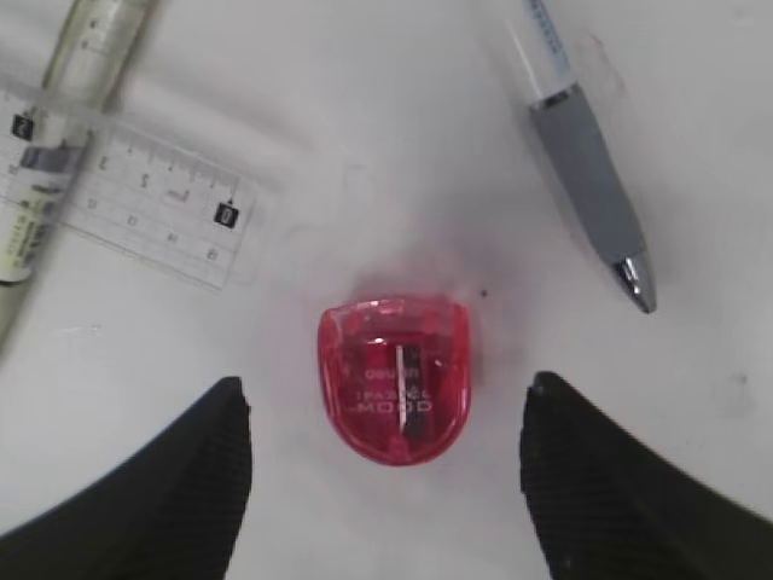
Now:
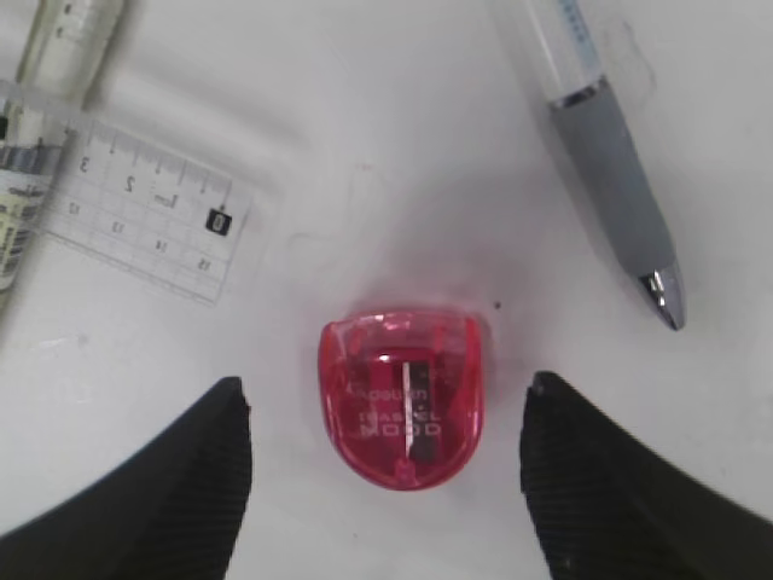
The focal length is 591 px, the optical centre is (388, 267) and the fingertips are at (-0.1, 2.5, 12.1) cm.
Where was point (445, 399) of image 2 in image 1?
[435, 378]
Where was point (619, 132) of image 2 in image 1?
[590, 130]
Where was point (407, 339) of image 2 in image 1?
[400, 324]
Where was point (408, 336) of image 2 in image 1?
[401, 321]
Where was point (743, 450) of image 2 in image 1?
[712, 427]
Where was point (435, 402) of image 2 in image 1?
[426, 382]
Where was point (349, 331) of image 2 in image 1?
[346, 317]
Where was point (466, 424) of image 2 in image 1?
[456, 401]
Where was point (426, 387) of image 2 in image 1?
[418, 367]
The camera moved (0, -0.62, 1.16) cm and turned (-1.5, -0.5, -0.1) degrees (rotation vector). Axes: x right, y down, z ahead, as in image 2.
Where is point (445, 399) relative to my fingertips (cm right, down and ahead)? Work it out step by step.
Same point in image 1: (435, 378)
Lens distortion: small
Corrected for the turn = (435, 378) rotated by (1.5, 0.5, 0.1) degrees = (440, 362)
Parallax in y = 362 - 399 = -37 px
Pixels from centre = 362 - 267 = 95 px
Depth = (focal length · move down - pixels from centre · move ahead) / parallax = (591 · (-0.62) - 95 · 1.16) / (-37) = (-366.42 - 110.2) / (-37) = -476.62 / (-37) = 12.9 cm
Right of the camera = (x - centre x) · depth / focal length = (445 - 388) · 12.9 / 591 = 1.2 cm
Down from the camera = (y - centre y) · depth / focal length = (399 - 267) · 12.9 / 591 = 2.9 cm
From the fingertips = (right, down, depth) - fingertips = (1.2, 2.9, 12.9) - (-0.1, 2.5, 12.1) = (1.3, 0.4, 0.8) cm
Between the fingers? maybe
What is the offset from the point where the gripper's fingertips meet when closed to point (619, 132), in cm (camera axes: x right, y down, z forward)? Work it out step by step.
Same point in image 1: (590, 130)
Lens distortion: small
Corrected for the turn = (590, 130) rotated by (1.5, 0.5, 0.1) degrees = (597, 114)
Parallax in x = 597 - 619 = -22 px
Pixels from centre = 597 - 388 = 209 px
Depth = (focal length · move right - pixels from centre · move ahead) / parallax = (591 · 0 - 209 · 1.16) / (-22) = (0 - 242.44) / (-22) = -242.44 / (-22) = 11.0 cm
Right of the camera = (x - centre x) · depth / focal length = (619 - 388) · 11.0 / 591 = 4.3 cm
Down from the camera = (y - centre y) · depth / focal length = (132 - 267) · 11.0 / 591 = -2.5 cm
From the fingertips = (right, down, depth) - fingertips = (4.3, -2.5, 11.0) - (-0.1, 2.5, 12.1) = (4.4, -5.0, -1.1) cm
Between the fingers? no
